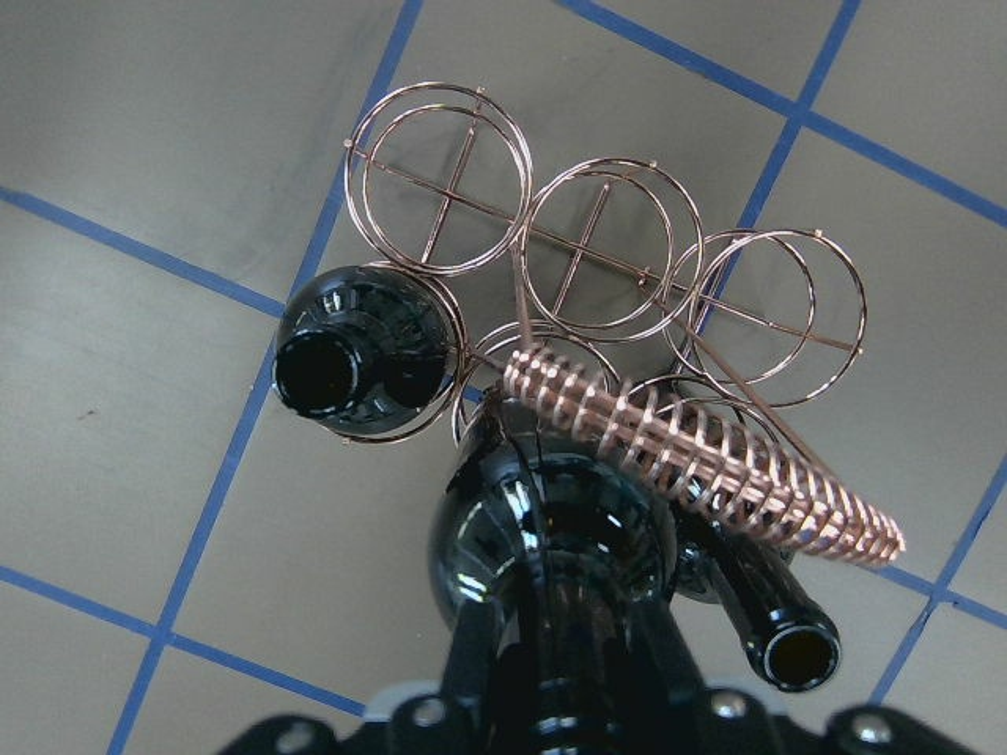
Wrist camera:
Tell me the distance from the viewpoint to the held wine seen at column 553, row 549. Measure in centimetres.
17.1 centimetres
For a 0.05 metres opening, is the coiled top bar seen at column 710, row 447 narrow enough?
Yes
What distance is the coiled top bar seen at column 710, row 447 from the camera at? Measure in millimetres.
157 millimetres
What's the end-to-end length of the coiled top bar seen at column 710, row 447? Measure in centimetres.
9.7 centimetres
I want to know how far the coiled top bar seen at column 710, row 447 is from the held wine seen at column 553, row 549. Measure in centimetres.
4.4 centimetres
